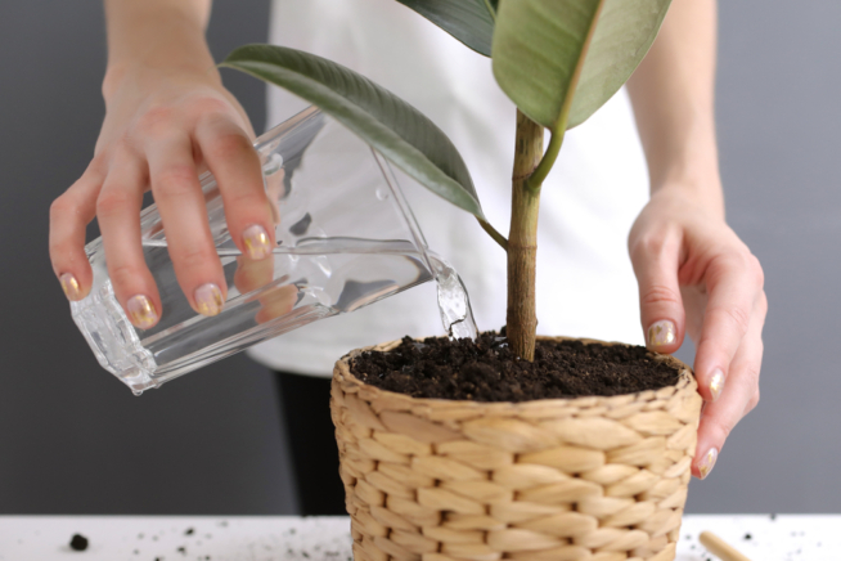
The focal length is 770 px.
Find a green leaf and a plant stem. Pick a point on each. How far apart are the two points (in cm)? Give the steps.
Green leaf: at (367, 117), depth: about 32.9 cm
Plant stem: at (524, 242), depth: about 40.6 cm
Difference in the image plane: about 9.2 cm
Depth difference = 40.6 - 32.9 = 7.7 cm
Distance = sqrt(difference in the image plane^2 + depth difference^2) = sqrt(9.2^2 + 7.7^2) = 12.0 cm
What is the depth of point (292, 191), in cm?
43.2
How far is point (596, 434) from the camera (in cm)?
31.7
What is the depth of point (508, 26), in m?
0.31
